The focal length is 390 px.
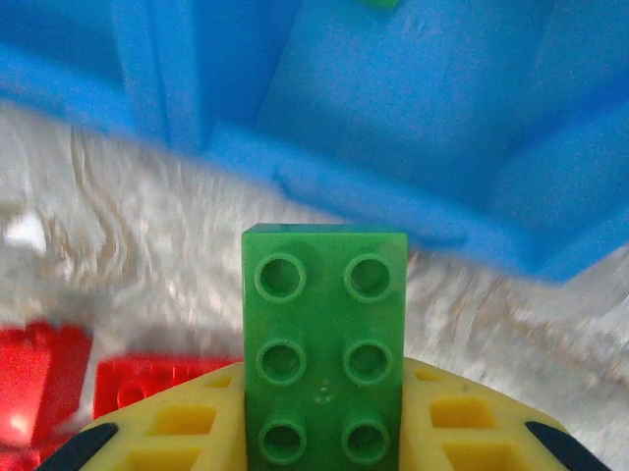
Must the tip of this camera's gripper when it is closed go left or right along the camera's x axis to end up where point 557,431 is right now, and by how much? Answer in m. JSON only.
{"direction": "right", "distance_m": 0.037}

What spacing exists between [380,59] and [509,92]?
69 millimetres

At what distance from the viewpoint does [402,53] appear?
198mm

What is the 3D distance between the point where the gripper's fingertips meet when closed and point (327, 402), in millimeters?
19

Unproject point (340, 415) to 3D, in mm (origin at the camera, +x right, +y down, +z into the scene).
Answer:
(5, 35, 75)

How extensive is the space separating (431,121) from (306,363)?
0.161 metres

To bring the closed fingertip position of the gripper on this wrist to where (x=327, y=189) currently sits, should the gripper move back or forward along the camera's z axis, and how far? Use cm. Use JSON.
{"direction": "forward", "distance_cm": 4.8}

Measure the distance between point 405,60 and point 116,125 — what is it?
142 millimetres

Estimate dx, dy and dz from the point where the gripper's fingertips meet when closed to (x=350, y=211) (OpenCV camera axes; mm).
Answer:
(12, -45, 52)

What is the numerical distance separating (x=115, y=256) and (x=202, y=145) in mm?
91

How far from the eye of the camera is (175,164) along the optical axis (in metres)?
0.194

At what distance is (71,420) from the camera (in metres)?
0.184

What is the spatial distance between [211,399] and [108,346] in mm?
145

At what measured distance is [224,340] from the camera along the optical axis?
19.0 centimetres

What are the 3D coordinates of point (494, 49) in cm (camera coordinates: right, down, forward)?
(9.4, -9.8, 20.0)

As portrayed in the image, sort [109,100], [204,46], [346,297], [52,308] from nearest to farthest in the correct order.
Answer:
[346,297]
[204,46]
[109,100]
[52,308]

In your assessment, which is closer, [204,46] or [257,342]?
[257,342]

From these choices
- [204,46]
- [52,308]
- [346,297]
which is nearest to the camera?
[346,297]

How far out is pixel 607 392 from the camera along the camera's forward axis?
0.193 metres

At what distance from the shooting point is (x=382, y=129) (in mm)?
195

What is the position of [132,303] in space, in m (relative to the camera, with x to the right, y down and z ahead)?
(-0.091, 0.034, 0.189)

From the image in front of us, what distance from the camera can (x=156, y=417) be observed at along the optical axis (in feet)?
0.218

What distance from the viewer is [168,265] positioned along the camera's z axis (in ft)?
0.627

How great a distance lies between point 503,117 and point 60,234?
233 millimetres

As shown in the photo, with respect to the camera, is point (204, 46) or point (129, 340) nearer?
point (204, 46)

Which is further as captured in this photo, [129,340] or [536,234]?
[129,340]

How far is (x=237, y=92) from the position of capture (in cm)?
15.3
